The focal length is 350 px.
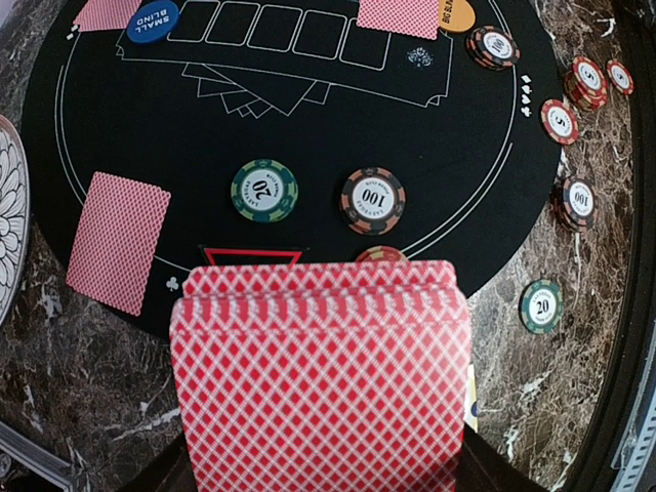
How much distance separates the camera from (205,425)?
67 millimetres

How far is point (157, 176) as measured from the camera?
22.4 cm

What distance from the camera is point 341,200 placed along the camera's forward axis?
21.3cm

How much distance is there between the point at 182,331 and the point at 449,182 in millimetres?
206

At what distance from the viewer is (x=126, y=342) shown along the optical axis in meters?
0.22

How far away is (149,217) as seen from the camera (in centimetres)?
22.1

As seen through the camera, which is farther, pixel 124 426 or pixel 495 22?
pixel 495 22

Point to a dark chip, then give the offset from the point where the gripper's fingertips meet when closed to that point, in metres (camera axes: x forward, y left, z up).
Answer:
[371,200], offset (0.121, -0.030, 0.083)

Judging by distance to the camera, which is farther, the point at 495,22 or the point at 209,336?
the point at 495,22

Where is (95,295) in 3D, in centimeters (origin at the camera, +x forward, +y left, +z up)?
(21.6, 16.0, -3.5)

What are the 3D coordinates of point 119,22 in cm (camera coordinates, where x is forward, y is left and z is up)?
(23.4, 17.8, 20.1)

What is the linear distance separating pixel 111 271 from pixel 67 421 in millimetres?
140

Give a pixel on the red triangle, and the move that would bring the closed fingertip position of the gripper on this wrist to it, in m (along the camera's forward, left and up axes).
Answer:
(251, 255), offset (0.125, 0.044, 0.049)

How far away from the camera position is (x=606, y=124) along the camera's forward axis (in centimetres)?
23.3

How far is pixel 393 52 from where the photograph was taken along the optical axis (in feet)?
0.76

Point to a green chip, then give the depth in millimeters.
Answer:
(264, 189), 213 millimeters

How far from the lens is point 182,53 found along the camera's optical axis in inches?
9.10

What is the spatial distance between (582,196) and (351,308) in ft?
0.82

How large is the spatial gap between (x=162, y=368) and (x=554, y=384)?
0.29 metres
